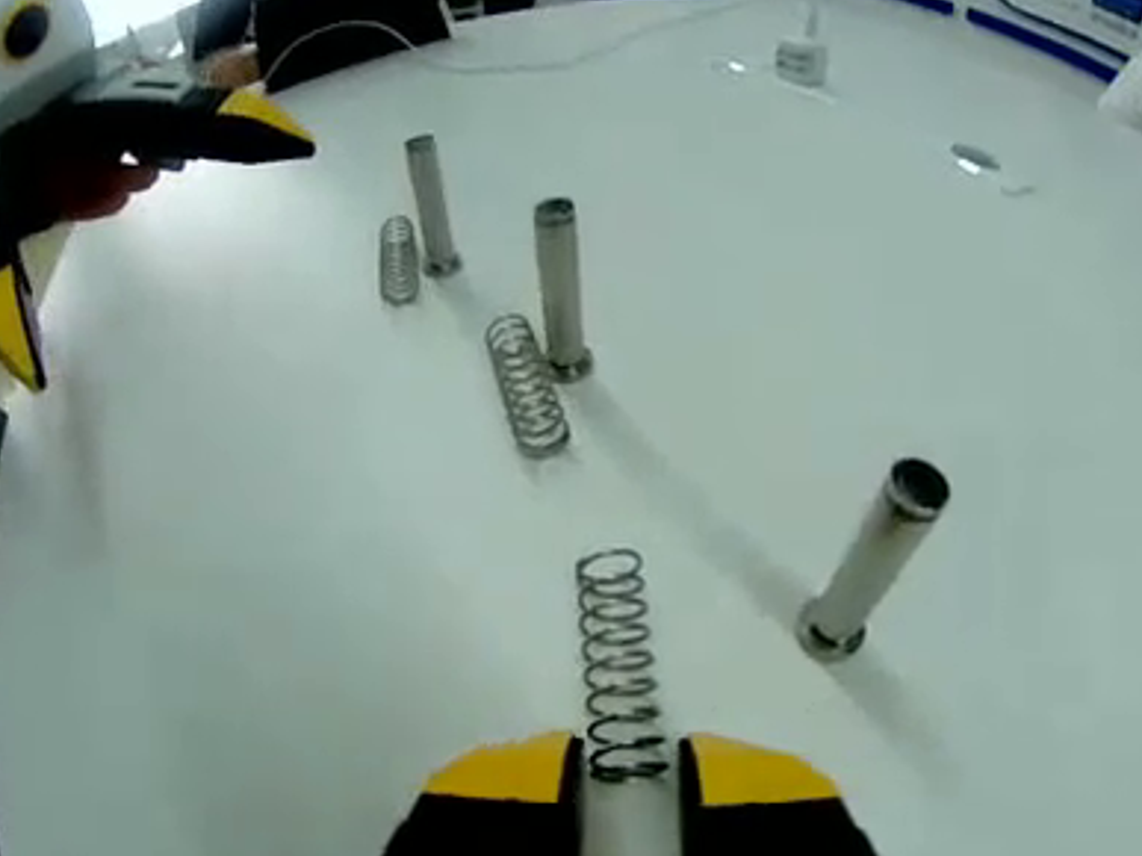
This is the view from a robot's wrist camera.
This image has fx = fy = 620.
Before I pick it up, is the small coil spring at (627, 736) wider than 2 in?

Nope

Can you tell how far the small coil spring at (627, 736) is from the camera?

0.123 m

